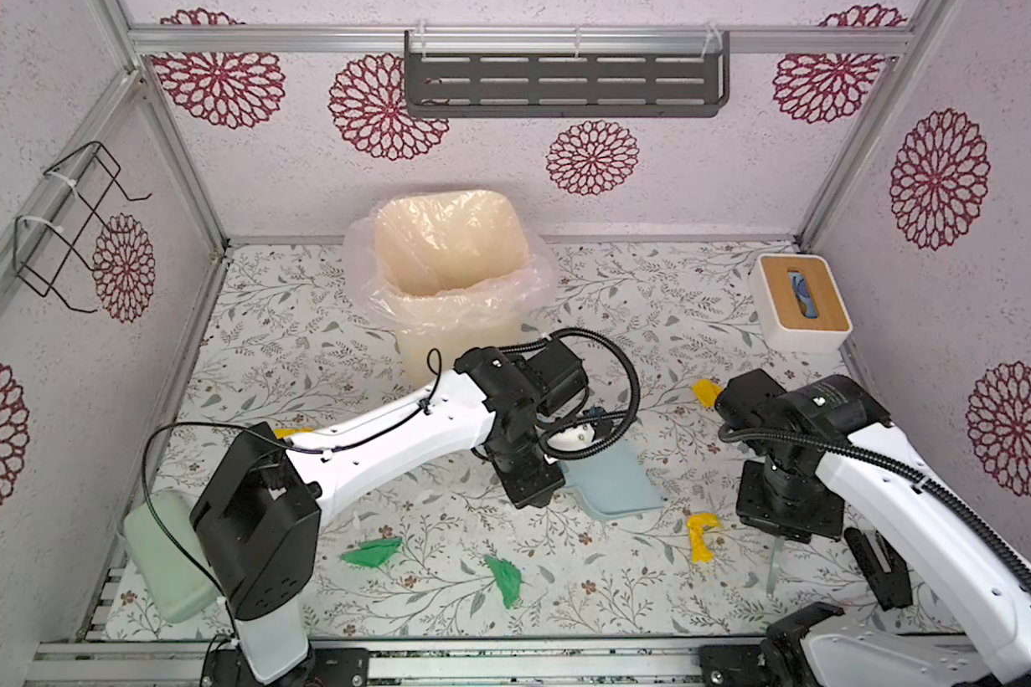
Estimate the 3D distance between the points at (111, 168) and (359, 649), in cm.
72.1
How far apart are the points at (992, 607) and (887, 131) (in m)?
0.861
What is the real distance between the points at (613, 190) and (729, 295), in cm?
29.3
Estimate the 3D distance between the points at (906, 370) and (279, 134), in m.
1.111
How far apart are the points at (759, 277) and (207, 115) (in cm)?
99.9
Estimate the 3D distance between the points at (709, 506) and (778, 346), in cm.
33.0
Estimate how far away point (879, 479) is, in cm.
48.8
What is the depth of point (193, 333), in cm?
114.7
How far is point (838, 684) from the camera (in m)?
0.617
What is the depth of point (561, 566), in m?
0.850
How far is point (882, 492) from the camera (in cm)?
48.6
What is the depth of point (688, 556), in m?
0.857
